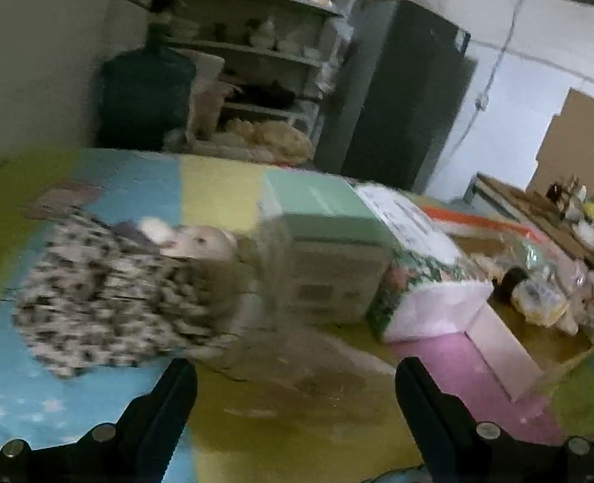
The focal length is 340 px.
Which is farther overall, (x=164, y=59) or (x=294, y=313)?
(x=164, y=59)

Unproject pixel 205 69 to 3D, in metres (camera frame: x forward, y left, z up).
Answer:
(1.120, 0.337, 0.646)

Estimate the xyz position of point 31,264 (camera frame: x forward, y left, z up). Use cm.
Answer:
(18.7, 18.8, -1.1)

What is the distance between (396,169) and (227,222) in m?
2.06

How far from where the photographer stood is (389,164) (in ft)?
6.94

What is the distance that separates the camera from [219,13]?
1653 mm

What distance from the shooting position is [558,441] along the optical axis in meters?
0.16

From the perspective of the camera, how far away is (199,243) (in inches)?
7.71

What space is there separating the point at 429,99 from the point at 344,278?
2.08m

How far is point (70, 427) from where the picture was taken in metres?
0.11

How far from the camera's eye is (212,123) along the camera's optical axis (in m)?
1.35

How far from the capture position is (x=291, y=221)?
0.18 meters

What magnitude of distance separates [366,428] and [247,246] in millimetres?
162

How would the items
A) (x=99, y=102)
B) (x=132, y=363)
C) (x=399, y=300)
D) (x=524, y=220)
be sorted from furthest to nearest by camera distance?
(x=524, y=220)
(x=99, y=102)
(x=399, y=300)
(x=132, y=363)

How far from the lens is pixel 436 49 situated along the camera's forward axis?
5.402 ft

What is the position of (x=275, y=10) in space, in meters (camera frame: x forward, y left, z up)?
(1.729, 0.133, 1.413)

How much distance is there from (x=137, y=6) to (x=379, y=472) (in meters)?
1.35

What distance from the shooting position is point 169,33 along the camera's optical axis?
4.808 ft

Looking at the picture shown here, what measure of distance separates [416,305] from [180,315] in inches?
5.30

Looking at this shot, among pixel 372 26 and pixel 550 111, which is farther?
pixel 372 26

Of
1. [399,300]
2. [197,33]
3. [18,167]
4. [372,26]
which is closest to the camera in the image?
[399,300]

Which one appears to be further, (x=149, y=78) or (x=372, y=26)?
(x=372, y=26)

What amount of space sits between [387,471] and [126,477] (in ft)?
0.43
